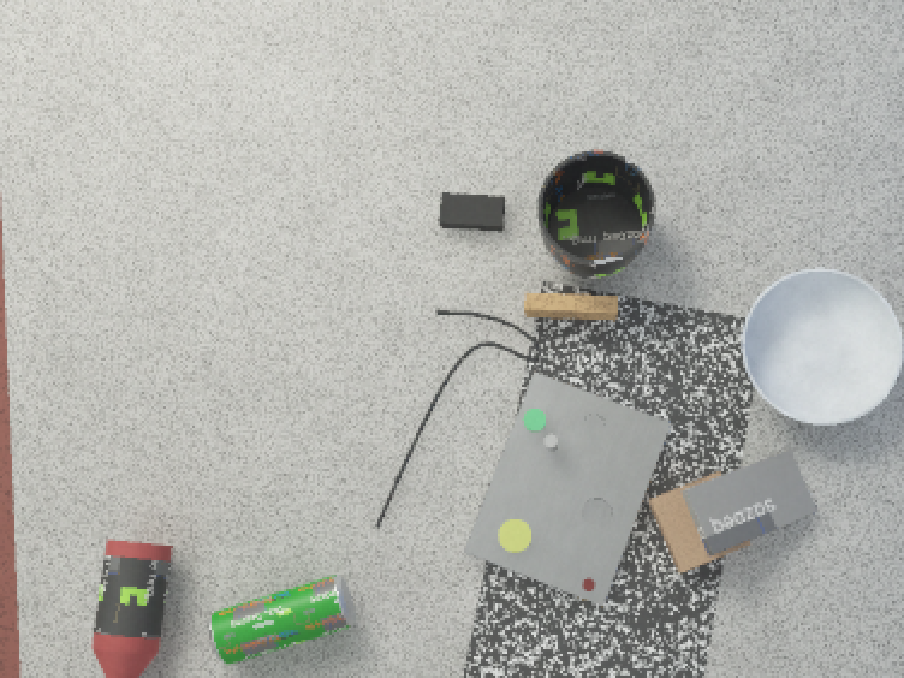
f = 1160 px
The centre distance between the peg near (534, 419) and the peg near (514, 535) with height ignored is 11.7 cm.
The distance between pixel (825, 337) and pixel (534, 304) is 29.6 cm.
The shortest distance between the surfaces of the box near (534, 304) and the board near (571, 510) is 5.8 cm.
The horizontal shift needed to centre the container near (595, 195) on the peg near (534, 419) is 20.8 cm.
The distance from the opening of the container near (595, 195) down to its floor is 7.4 cm.
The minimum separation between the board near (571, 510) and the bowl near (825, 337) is 8.8 cm.
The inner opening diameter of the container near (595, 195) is 10.6 cm.
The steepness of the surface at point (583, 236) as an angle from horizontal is 0°.
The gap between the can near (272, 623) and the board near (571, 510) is 11.9 cm.
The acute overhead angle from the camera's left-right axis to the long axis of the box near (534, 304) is 3°.
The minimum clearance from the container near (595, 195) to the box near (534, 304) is 2.0 cm.
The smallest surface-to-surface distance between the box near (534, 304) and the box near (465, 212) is 7.7 cm.
